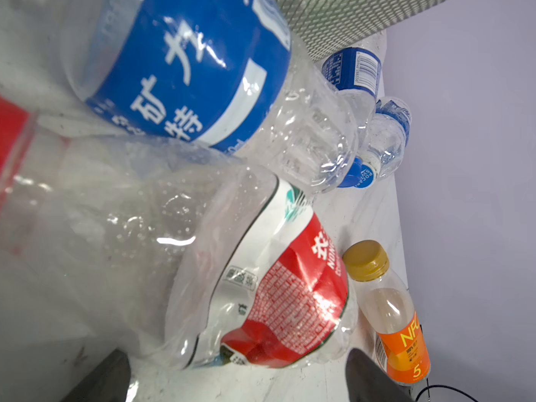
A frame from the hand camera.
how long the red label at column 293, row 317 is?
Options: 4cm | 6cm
6cm
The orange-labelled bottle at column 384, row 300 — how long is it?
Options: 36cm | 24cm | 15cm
15cm
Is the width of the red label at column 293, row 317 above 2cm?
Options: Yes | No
Yes
